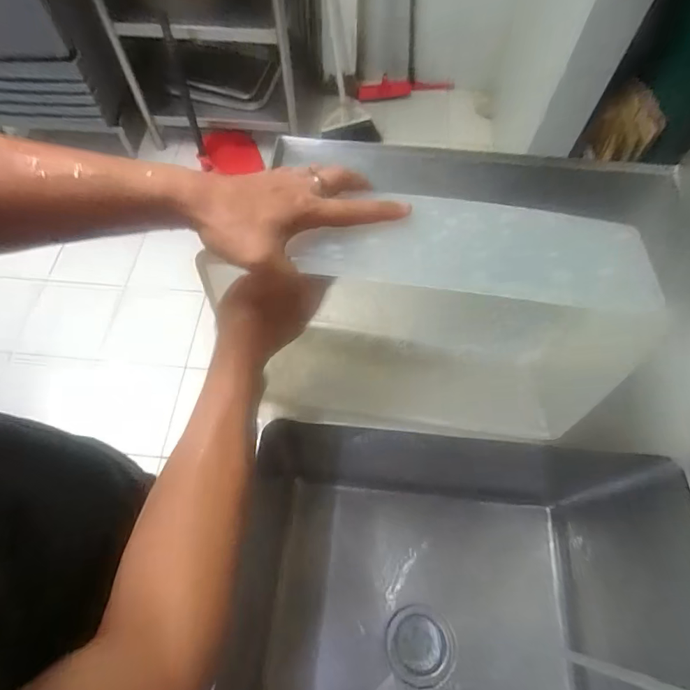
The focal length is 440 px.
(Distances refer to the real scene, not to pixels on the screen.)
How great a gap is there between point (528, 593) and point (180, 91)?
2235 millimetres

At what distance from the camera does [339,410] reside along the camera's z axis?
55.4 cm

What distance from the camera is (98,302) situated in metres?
1.806

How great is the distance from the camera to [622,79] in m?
1.376

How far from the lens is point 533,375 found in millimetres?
533

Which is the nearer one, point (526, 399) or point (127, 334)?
point (526, 399)

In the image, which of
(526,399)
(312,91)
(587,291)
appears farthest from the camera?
(312,91)

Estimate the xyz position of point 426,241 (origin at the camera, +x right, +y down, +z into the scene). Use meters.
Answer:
(0.066, -0.084, 0.359)

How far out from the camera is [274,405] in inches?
21.72

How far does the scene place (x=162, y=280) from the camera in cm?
179.6

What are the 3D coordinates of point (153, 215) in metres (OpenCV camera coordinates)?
(-0.141, -0.095, 0.325)

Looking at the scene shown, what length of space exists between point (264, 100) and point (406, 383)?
1880 mm

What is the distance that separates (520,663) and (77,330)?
6.136 feet

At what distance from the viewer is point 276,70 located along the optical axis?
1.842m

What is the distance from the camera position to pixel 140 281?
1787mm

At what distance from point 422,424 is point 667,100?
1.429m

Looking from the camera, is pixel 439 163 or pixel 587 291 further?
pixel 439 163

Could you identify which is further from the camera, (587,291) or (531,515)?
(531,515)

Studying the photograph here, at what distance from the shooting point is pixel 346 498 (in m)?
0.859

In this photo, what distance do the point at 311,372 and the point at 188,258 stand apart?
1360mm

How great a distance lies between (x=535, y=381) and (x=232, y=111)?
6.528ft

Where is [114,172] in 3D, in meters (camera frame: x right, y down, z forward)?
(-0.158, -0.119, 0.304)

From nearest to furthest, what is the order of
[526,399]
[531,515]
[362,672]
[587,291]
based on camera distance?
[587,291] < [526,399] < [362,672] < [531,515]
